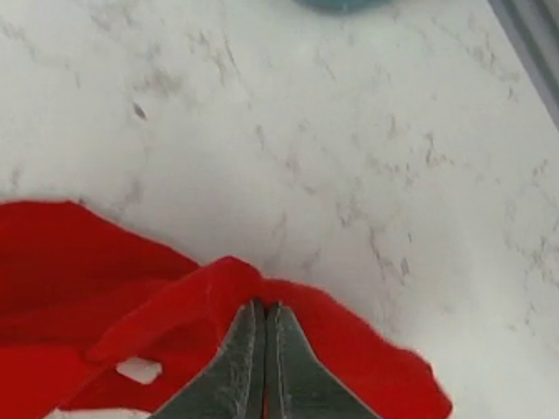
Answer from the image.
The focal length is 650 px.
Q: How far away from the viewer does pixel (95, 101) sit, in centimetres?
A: 49.4 centimetres.
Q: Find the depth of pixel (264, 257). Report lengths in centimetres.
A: 46.4 centimetres.
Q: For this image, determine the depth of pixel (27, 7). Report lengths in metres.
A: 0.513 metres.
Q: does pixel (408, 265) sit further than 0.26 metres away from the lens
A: Yes.
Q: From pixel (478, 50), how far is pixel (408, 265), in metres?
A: 0.172 metres.
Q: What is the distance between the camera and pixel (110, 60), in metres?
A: 0.501 metres.
